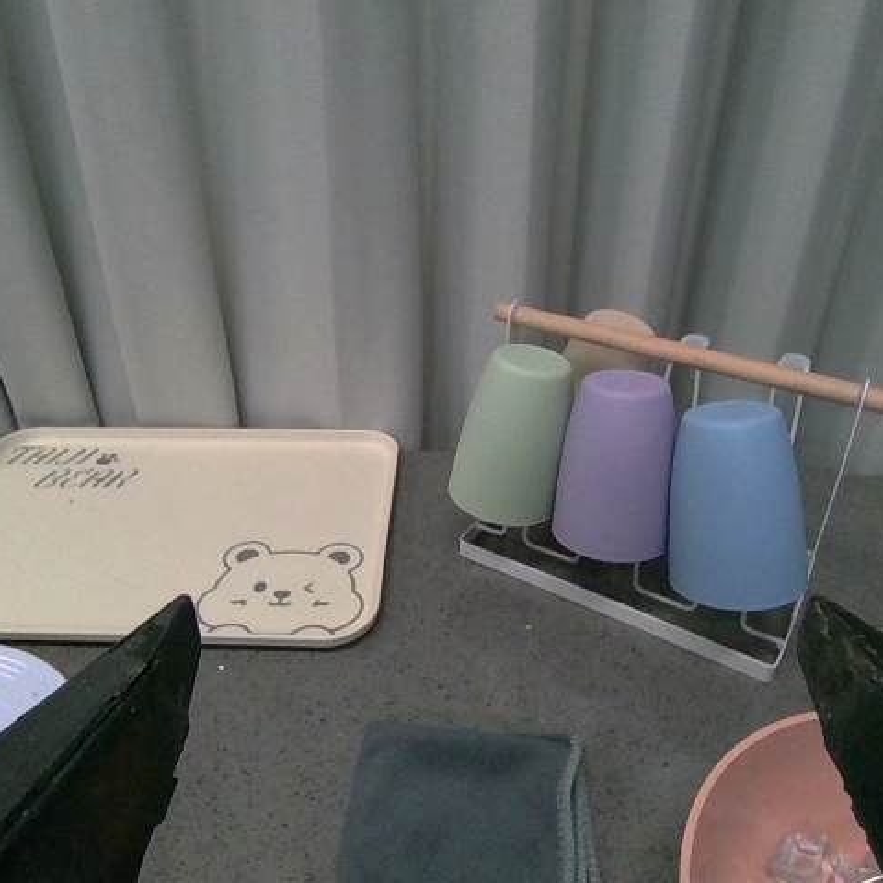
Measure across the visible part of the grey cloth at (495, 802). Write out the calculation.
Real size ≈ 11.9 cm
Endpoints: (350, 802), (587, 802)
Size in pixels = 587 − 350 = 237 px
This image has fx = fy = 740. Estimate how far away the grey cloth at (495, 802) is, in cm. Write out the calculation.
Distance from the camera = focal length × real size ÷ size in pixels = 740 × 11.9 ÷ 237 = 37.2 cm
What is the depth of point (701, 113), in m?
0.558
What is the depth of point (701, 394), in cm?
46.9
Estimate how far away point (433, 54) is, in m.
0.556
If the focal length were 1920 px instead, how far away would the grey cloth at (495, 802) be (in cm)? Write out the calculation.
Distance from the camera = focal length × real size ÷ size in pixels = 1920 × 11.9 ÷ 237 = 96.4 cm
